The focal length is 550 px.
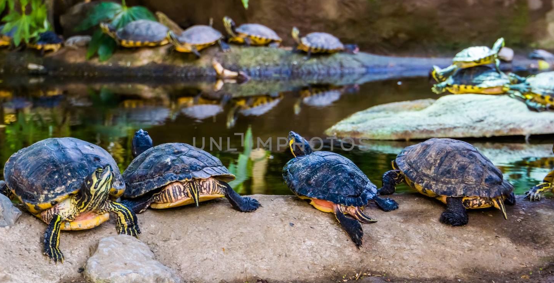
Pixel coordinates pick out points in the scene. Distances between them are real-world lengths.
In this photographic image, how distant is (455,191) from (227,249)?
52.9 inches

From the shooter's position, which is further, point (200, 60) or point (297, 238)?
point (200, 60)

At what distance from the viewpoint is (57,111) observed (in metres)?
7.46

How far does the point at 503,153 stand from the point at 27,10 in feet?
40.8

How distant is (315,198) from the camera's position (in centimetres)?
313

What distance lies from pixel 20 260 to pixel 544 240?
8.94ft

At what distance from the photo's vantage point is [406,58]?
13057mm

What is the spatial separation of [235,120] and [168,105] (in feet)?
5.21

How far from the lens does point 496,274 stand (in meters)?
2.83

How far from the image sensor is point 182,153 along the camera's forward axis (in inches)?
127

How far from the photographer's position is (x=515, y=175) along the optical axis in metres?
4.47

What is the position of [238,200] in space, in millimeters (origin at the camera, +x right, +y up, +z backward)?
(-218, -338, -3167)

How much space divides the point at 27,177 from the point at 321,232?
155 centimetres

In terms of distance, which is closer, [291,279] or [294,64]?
[291,279]

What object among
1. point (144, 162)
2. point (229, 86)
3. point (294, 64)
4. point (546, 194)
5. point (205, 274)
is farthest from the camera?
point (294, 64)

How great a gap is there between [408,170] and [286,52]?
906cm

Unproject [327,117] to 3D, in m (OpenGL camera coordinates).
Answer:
(0.64, 0.30, -6.94)

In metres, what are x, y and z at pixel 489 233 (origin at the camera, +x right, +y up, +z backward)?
(1.20, -0.52, -3.11)

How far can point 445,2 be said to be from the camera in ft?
43.5

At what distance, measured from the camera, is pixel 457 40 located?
44.3 ft

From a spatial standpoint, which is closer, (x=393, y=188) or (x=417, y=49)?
(x=393, y=188)

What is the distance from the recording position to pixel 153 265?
2.58m

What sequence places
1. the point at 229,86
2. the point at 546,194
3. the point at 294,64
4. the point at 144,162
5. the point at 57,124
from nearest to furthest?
the point at 144,162, the point at 546,194, the point at 57,124, the point at 229,86, the point at 294,64
